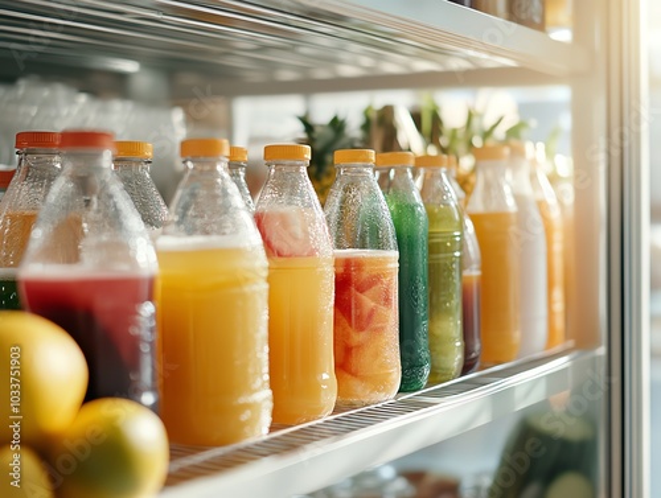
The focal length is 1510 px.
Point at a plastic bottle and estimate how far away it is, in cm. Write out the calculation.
Pixel: (212, 308)
Endpoints: (206, 139), (217, 443)
Size in pixels = √((217 - 206)² + (443 - 139)²) = 304 px
Real size ≈ 21.2 cm
Distance from the camera = focal length · real size / size in pixels = 1510 · 21.2 / 304 = 105.3 cm
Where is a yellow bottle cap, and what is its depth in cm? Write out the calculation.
Pixel: (205, 148)
Endpoints: (181, 148), (229, 147)
Size in pixels = √((229 - 181)² + (148 - 147)²) = 48 px
Real size ≈ 3.3 cm
Distance from the camera = focal length · real size / size in pixels = 1510 · 3.3 / 48 = 103.8 cm
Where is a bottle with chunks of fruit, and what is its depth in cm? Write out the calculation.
Pixel: (298, 287)
Endpoints: (287, 144), (306, 419)
Size in pixels = √((306 - 287)² + (419 - 144)²) = 276 px
Real size ≈ 20.7 cm
Distance from the camera = focal length · real size / size in pixels = 1510 · 20.7 / 276 = 113.2 cm
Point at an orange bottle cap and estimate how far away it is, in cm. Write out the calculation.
Pixel: (86, 140)
Endpoints: (62, 139), (114, 142)
Size in pixels = √((114 - 62)² + (142 - 139)²) = 52 px
Real size ≈ 3.4 cm
Distance from the camera = focal length · real size / size in pixels = 1510 · 3.4 / 52 = 98.7 cm
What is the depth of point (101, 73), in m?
1.62
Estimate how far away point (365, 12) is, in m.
1.16
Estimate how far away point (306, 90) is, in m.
1.84
